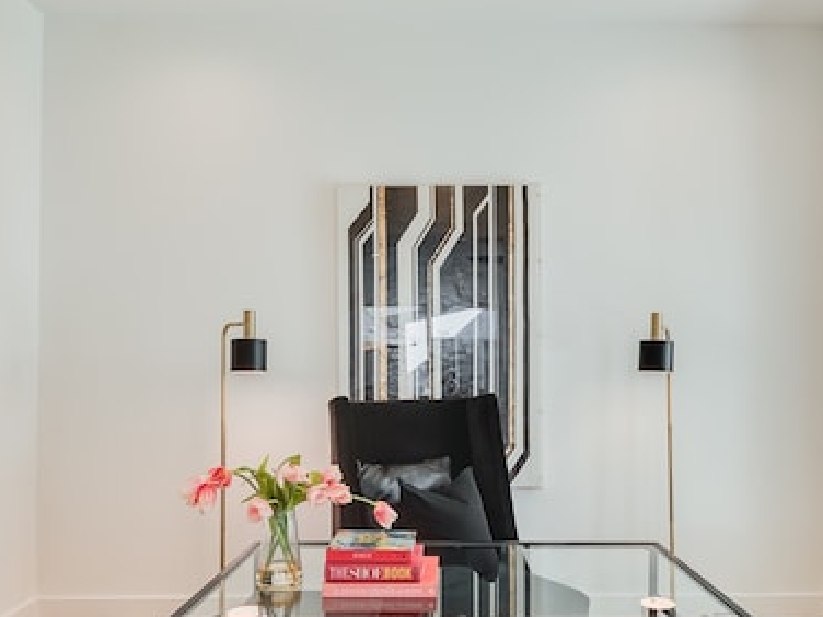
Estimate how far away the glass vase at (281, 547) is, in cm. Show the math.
Edges: (282, 513), (281, 593)
Physical span ≈ 20.9 cm
Apparent span = √((282 - 281)² + (593 - 513)²) = 80 px
Focal length ≈ 720 px
Depth = focal length · physical span / apparent span = 720 · 20.9 / 80 = 188.1 cm
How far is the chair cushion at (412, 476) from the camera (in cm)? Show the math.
Edges: (358, 484), (451, 478)
Physical span ≈ 36.1 cm
Apparent span = √((451 - 358)² + (484 - 478)²) = 93 px
Depth = focal length · physical span / apparent span = 720 · 36.1 / 93 = 279.5 cm
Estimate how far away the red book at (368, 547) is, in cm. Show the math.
Edges: (326, 549), (422, 549)
Physical span ≈ 24.3 cm
Apparent span = 422 - 326 = 96 px
Depth = focal length · physical span / apparent span = 720 · 24.3 / 96 = 182.2 cm
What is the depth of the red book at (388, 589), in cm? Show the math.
Edges: (323, 581), (441, 578)
Physical span ≈ 29.0 cm
Apparent span = √((441 - 323)² + (581 - 578)²) = 118 px
Depth = focal length · physical span / apparent span = 720 · 29.0 / 118 = 176.9 cm
